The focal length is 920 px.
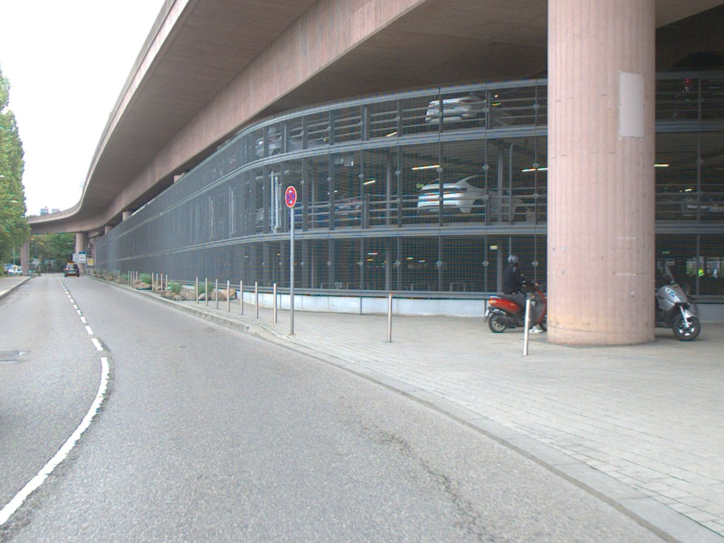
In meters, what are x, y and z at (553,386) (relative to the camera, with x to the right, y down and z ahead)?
(2.27, 1.31, 10.92)

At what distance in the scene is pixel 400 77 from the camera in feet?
104

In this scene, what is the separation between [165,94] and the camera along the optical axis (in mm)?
48829

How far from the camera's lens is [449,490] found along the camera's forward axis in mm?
6223

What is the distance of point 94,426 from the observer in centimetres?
885

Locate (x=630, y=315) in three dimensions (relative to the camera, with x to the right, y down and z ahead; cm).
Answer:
(492, 78, 1685)

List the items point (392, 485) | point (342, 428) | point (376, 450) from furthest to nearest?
point (342, 428) > point (376, 450) > point (392, 485)

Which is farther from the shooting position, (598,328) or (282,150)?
(282,150)

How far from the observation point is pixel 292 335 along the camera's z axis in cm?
1905

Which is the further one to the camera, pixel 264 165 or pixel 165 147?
pixel 165 147

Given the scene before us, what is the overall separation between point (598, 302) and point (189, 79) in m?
31.9

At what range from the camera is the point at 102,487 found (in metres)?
6.31

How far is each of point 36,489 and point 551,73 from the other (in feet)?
45.3

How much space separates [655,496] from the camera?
5833 millimetres

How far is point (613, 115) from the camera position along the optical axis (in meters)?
16.8

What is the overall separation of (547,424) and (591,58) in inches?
399

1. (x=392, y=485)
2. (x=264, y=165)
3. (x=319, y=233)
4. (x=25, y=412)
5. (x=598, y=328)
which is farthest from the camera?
(x=264, y=165)

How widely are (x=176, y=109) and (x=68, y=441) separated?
46275 mm

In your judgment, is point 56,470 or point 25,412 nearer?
point 56,470

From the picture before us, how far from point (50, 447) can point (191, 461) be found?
4.89ft

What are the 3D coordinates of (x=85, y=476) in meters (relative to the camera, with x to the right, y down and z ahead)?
(-2.04, 1.44, 6.72)

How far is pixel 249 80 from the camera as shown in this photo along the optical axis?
41167mm

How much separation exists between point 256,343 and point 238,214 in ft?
62.6
